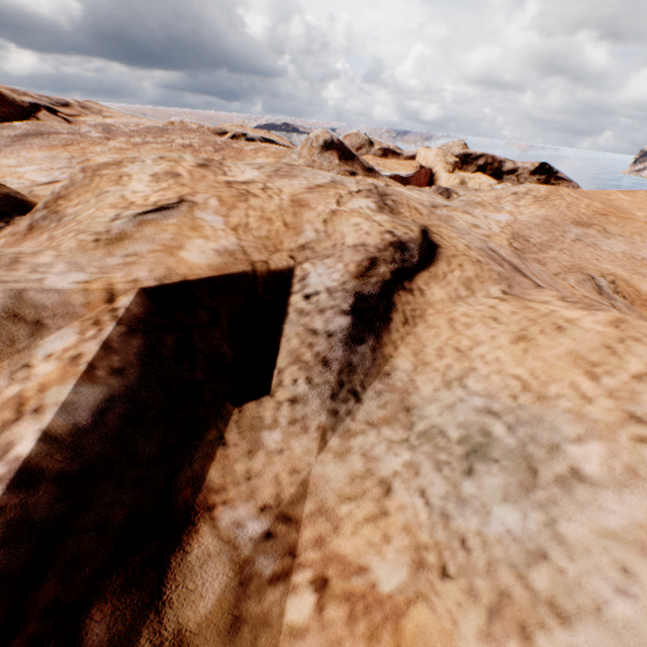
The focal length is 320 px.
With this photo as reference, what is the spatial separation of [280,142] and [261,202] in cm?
2721

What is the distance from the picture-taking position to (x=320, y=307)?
15.3 ft

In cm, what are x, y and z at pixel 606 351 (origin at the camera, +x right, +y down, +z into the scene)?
(330, 32, 377)

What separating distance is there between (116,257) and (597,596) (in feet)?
18.7

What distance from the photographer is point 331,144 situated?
21297 millimetres

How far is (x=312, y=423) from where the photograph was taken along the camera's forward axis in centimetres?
389

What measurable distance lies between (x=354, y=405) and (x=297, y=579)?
1.84 m

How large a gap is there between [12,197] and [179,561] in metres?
11.8

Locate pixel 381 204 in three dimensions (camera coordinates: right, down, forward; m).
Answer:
(1.20, -2.46, 6.70)

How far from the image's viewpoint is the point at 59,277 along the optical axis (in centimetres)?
347

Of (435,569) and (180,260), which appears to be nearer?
(435,569)

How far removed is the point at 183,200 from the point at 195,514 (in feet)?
15.1

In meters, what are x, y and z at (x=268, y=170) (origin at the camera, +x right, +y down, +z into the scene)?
(-1.31, -3.63, 7.67)

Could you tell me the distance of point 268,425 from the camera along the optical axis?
3.86m

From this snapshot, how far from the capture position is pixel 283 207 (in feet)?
19.4

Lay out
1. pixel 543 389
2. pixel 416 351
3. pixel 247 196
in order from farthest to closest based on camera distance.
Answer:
pixel 247 196, pixel 416 351, pixel 543 389

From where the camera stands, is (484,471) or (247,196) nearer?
(484,471)

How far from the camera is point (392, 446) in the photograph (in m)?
3.85

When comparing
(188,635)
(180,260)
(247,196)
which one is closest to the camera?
(188,635)

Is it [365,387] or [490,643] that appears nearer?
[490,643]

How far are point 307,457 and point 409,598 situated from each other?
1553mm

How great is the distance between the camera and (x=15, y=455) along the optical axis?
2211 millimetres

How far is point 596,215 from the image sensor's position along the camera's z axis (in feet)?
38.6
